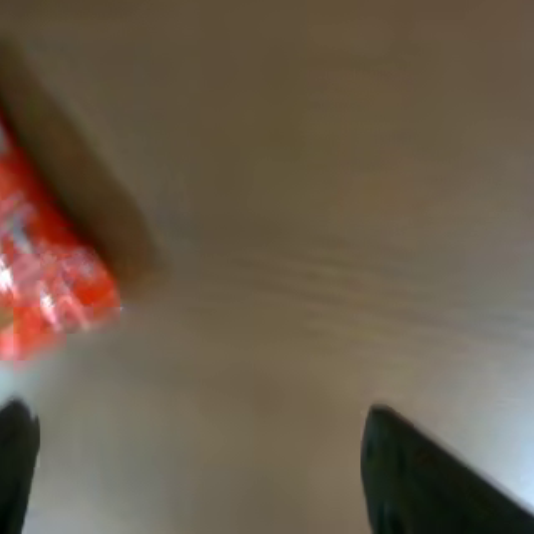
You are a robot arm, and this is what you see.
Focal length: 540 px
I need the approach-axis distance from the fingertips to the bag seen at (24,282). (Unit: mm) 188
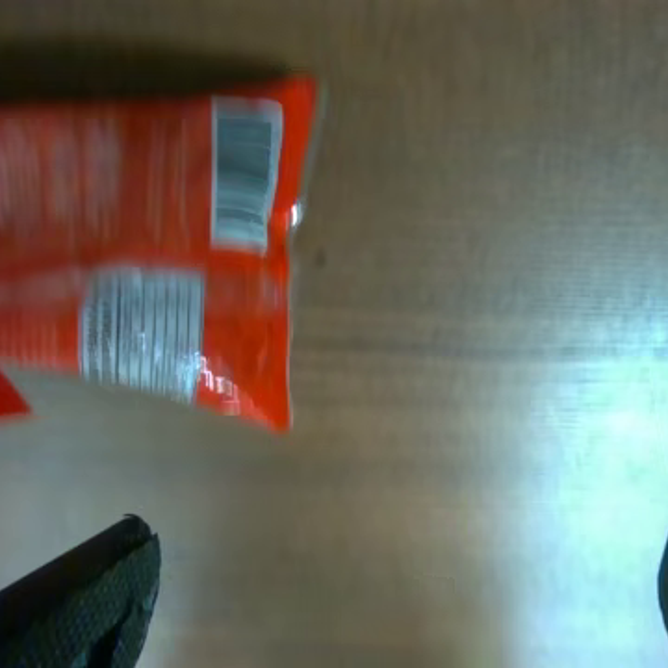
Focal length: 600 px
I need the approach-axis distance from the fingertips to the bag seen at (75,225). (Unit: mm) 118
